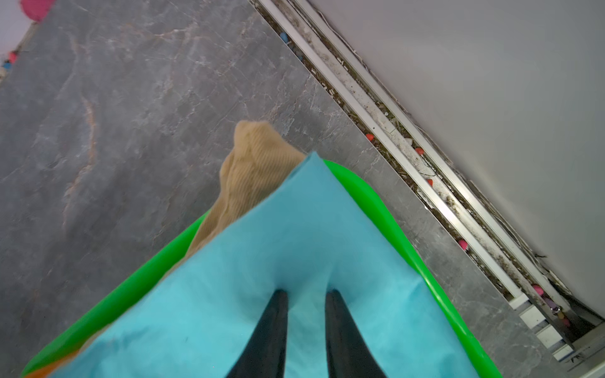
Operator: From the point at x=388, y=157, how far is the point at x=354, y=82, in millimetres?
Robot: 95 millimetres.
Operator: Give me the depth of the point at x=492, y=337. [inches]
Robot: 9.4 inches.
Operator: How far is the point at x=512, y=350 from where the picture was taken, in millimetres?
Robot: 238 millimetres.
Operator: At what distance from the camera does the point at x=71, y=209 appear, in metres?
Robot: 0.280 metres.
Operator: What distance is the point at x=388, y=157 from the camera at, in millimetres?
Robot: 252 millimetres.
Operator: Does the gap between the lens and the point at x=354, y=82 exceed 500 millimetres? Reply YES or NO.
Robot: NO.
